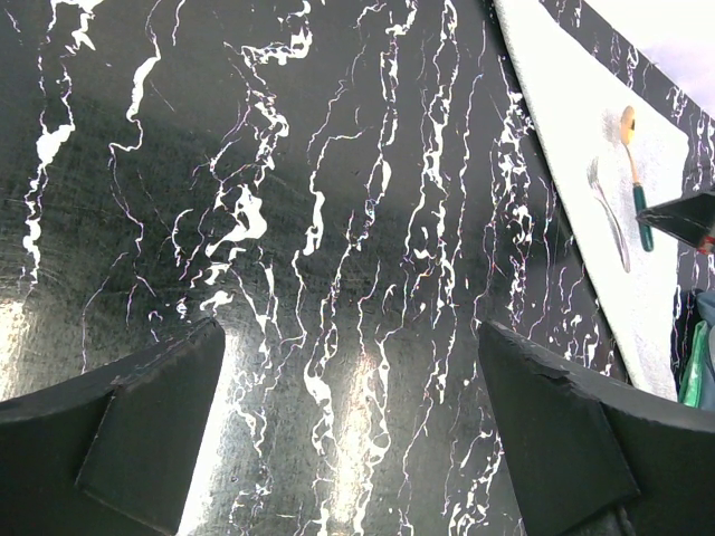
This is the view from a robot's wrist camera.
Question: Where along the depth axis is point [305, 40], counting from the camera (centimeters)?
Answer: 34.9cm

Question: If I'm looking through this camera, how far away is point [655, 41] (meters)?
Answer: 0.618m

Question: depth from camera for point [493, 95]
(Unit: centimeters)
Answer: 46.1cm

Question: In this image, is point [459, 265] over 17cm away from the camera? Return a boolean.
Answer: true

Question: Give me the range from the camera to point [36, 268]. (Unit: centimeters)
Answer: 25.0cm

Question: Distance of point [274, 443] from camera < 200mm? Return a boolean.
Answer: false

